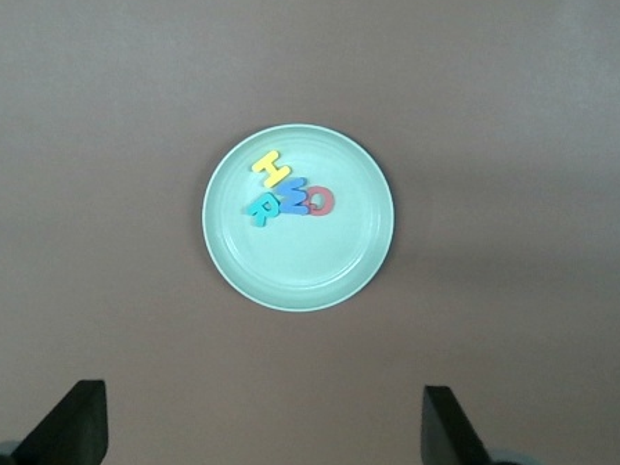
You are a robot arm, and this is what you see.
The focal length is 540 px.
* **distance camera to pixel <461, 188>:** 58.1 cm.
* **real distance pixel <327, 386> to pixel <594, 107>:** 42.3 cm.
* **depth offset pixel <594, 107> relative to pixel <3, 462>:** 45.1 cm.
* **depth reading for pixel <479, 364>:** 62.4 cm.
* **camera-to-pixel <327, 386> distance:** 62.9 cm.
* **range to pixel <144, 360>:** 62.0 cm.
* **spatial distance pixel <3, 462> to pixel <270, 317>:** 50.1 cm.
